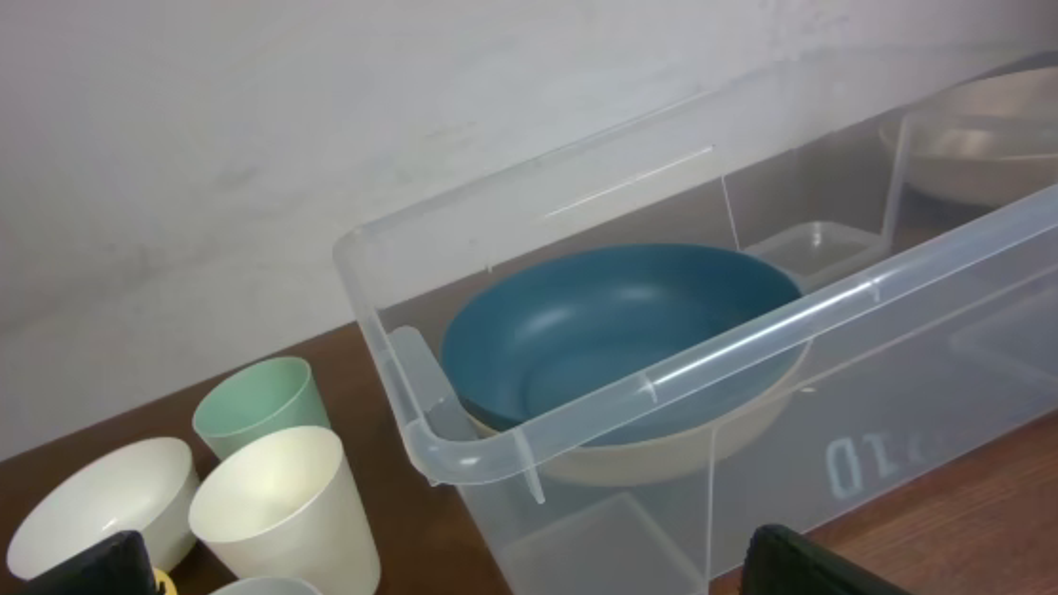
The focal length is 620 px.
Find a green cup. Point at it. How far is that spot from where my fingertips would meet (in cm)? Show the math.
Where the fingertips would meet: pixel (450, 562), depth ~ 9.5 cm
Green cup: pixel (274, 379), depth ~ 40.0 cm
Ahead = object depth - fingertip depth = 40.0 - 9.5 = 30.5 cm
Right of the fingertips ~ -11.7 cm
Down from the fingertips ~ -1.1 cm
Straight-line distance = sqrt(ahead**2 + right**2 + down**2) = sqrt(30.5**2 + (-11.7)**2 + (-1.1)**2) = 32.7 cm
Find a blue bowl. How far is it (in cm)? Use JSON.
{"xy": [599, 312], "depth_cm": 42.9}
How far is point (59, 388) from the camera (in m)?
0.589
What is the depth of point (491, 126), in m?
0.588
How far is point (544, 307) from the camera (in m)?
0.430
